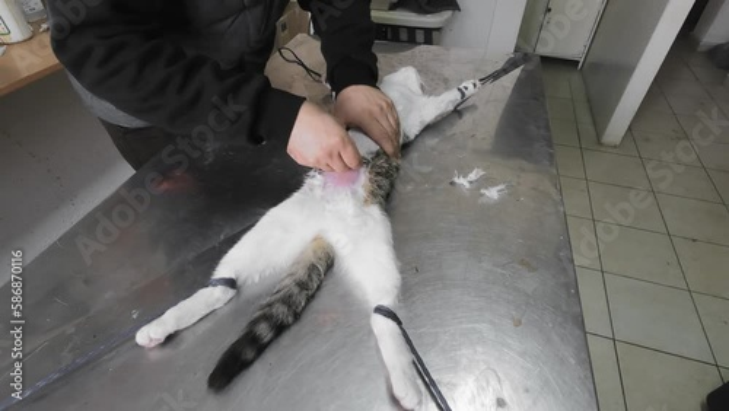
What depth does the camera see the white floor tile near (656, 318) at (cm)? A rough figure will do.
149 centimetres.
